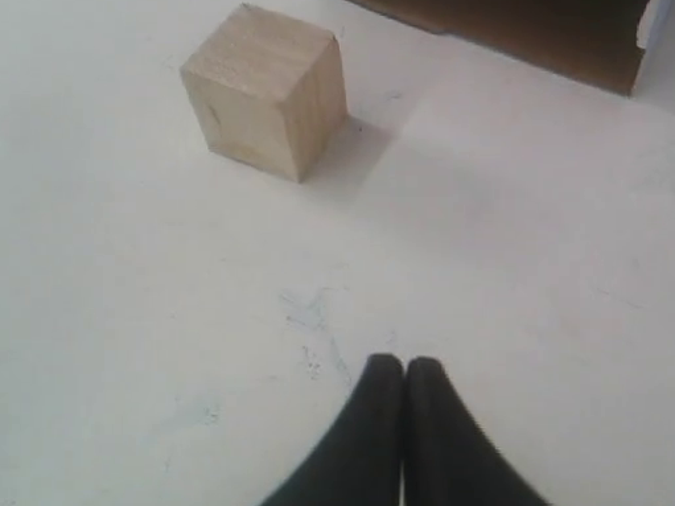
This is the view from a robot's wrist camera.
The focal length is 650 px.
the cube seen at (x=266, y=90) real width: 0.096 metres
